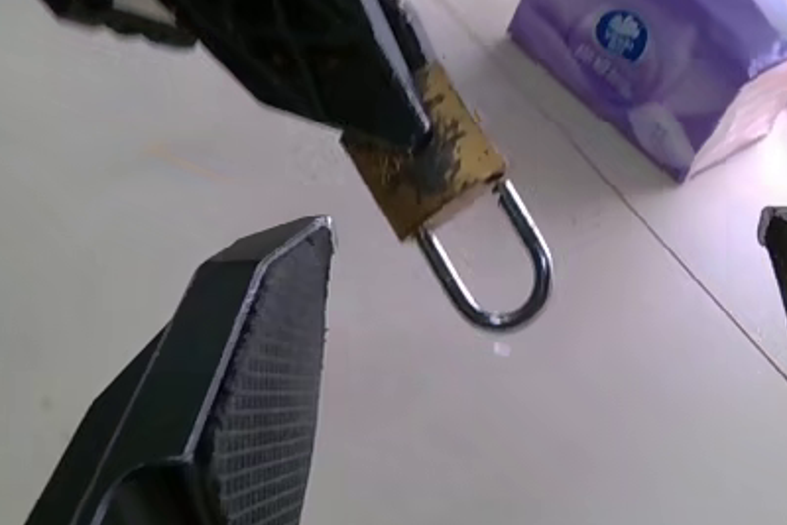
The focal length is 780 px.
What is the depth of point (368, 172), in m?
0.153
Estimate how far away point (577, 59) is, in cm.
36.1
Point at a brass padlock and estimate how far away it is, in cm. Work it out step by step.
Position in the image: (420, 187)
Endpoints: (409, 239), (504, 176)
Span in pixels = sqrt((504 - 409)^2 + (239 - 176)^2) = 114 px
Real span ≈ 2.3 cm
Distance from the camera = focal length * real span / span in pixels = 780 * 2.3 / 114 = 15.7 cm
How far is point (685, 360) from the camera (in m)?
0.285
